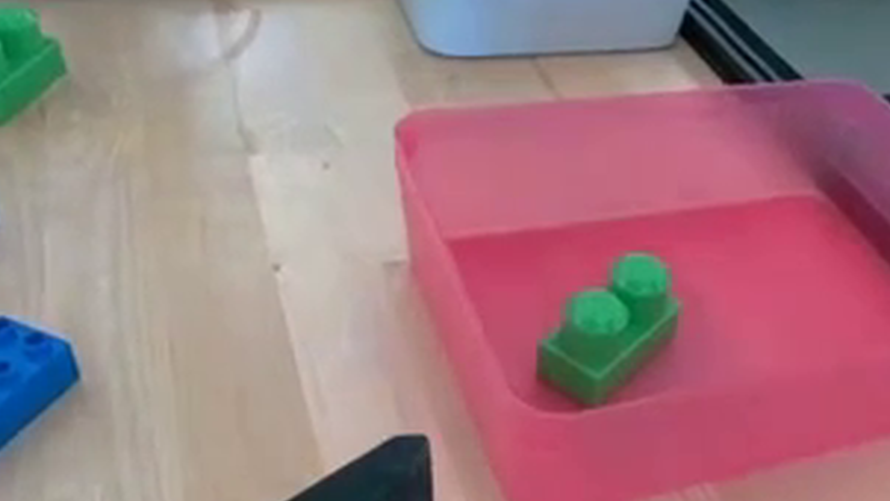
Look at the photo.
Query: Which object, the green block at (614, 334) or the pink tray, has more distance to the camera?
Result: pink tray
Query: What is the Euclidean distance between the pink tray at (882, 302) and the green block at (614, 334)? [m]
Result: 0.158
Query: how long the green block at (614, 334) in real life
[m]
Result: 0.063
